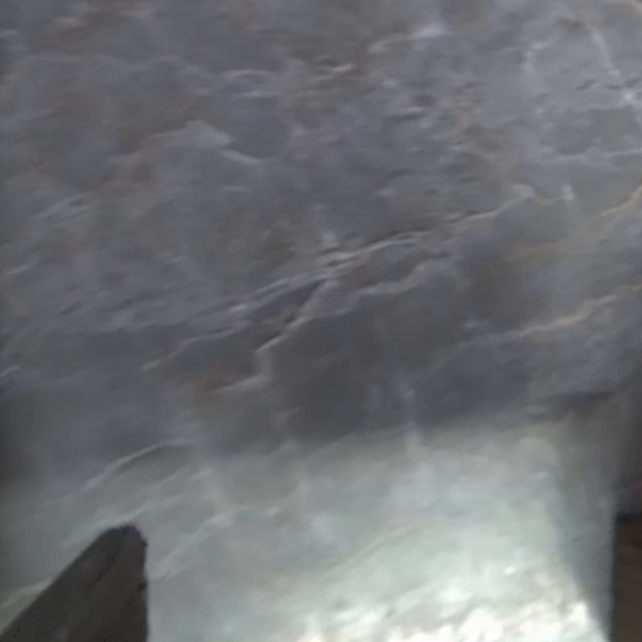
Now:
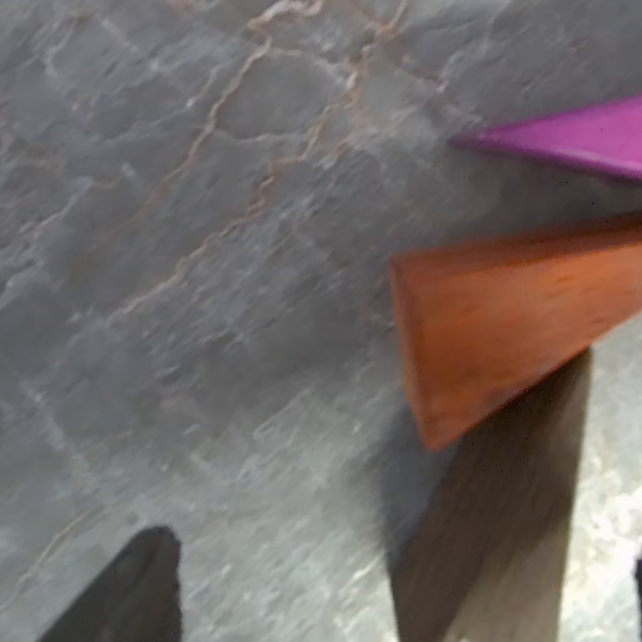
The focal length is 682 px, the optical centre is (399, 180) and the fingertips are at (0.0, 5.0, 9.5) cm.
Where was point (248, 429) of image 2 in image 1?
[595, 494]
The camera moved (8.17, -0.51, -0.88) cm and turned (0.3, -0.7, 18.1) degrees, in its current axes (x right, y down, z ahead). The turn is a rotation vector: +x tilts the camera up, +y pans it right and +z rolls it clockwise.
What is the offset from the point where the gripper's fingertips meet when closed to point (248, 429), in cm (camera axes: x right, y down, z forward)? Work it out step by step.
In image 1: (595, 494)
Lens distortion: small
With the camera's turn undone = (595, 494) rotated by (-0.3, 0.7, -18.1) degrees = (694, 421)
Disparity in x = 694 − 248 = 446 px
Pixels from centre = 694 − 399 = 295 px
Depth = (focal length × move right − pixels from centre × move ahead) ÷ disparity = (682 × 8.17 − 295 × (-0.88)) ÷ 446 = (5571.94 − (-259.6)) ÷ 446 = 5831.54 ÷ 446 = 13.1 cm
Right of the camera ≈ -2.9 cm
Down from the camera ≈ 4.5 cm
Offset = (right, down, depth) − fingertips = (-2.9, 4.5, 13.1) − (0.0, 5.0, 9.5) = (-2.9, -0.5, 3.6) cm
Between the fingers? no
